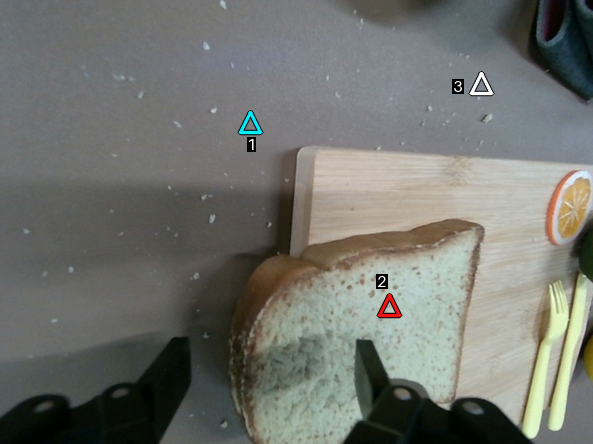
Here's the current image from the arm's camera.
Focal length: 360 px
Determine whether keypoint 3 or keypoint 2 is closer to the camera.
Keypoint 2, I think.
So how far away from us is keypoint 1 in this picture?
Keypoint 1 sits about 15.5cm away.
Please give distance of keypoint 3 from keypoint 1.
~15.3cm
